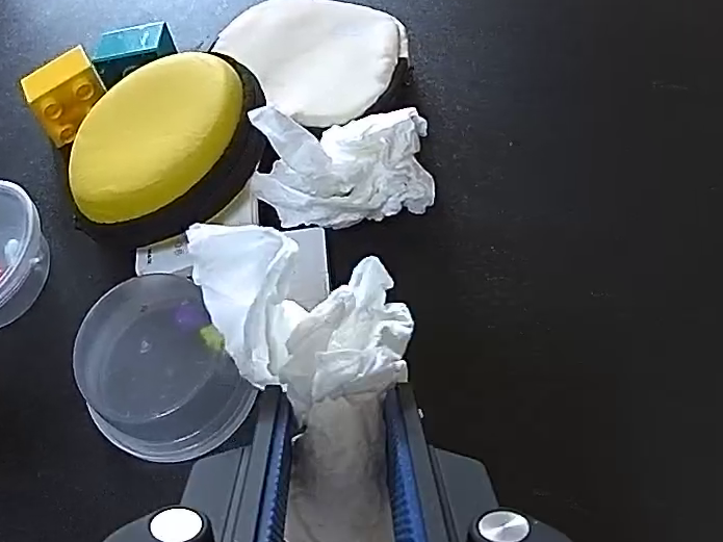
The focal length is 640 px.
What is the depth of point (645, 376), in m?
0.180
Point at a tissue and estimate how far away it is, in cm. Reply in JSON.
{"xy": [364, 169], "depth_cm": 20.0}
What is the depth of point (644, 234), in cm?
20.5
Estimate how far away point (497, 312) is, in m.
0.199
